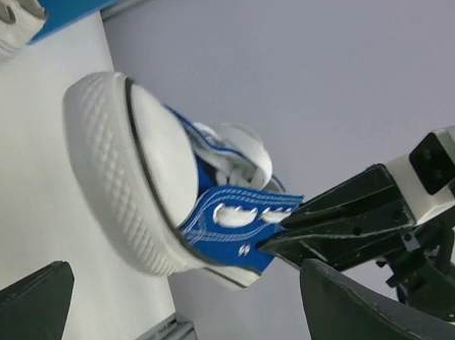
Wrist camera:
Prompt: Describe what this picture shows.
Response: A black robotic gripper is at the blue strap of a white and blue shoe on a white surface, with part of another white and blue item at the top left.

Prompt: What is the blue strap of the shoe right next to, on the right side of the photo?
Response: A black robot gripper

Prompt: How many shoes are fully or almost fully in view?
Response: There is one shoe almost fully in view.

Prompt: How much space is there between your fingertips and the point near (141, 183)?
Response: Close to 3.9cm.

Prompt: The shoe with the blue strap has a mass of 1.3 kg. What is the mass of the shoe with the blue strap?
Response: 1.3 kg

